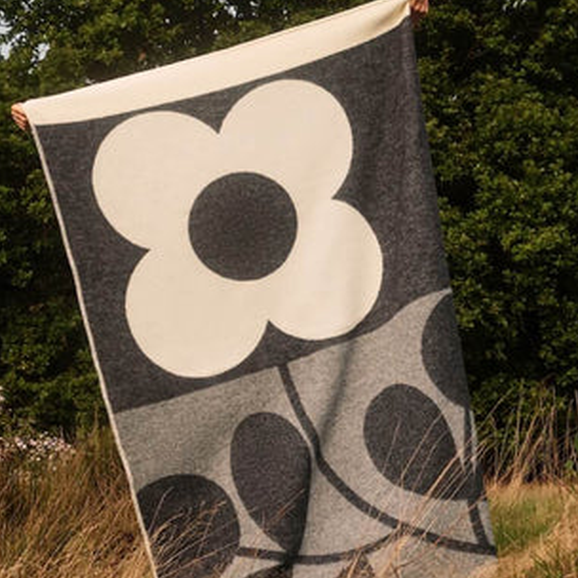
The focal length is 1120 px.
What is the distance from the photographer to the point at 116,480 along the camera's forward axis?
18.0ft

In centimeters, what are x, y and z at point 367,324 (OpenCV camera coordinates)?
(28, 12, 395)

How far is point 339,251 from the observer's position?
398 centimetres

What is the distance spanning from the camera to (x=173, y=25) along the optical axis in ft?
39.0

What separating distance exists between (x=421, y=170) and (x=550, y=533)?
4.71 ft

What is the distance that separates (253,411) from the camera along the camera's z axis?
3.93m

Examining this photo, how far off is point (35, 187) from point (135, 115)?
8120mm

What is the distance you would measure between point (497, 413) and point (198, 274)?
8.75 m

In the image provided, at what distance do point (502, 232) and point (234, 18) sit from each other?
12.3ft

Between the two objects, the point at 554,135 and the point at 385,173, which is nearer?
the point at 385,173

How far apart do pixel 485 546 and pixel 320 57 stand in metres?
1.80

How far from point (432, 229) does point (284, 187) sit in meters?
0.55

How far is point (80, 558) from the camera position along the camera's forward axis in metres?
4.15

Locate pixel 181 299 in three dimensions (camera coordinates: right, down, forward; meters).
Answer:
(-0.37, 0.03, 3.96)

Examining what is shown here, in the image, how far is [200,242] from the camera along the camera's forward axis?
3981 millimetres

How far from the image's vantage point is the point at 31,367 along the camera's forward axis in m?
12.5

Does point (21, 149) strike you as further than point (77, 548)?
Yes

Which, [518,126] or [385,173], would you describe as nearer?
[385,173]

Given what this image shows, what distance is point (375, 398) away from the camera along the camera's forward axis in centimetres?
392

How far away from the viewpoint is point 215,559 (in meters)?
3.87

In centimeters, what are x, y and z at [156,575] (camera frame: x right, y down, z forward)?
(-43, 93, 378)
